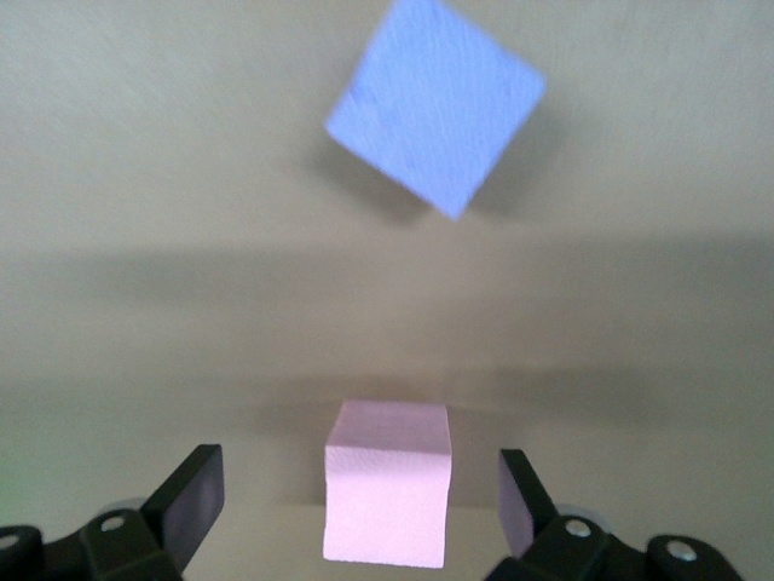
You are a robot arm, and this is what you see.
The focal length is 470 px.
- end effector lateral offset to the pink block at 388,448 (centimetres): 0.9 to the right
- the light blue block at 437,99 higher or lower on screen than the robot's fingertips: higher
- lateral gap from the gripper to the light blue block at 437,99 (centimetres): 2.7 to the right
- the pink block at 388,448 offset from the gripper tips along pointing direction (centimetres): 5.7
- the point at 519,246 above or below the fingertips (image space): above
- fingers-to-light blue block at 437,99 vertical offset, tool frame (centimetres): 13.3 up
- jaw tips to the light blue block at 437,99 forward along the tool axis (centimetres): 1.8
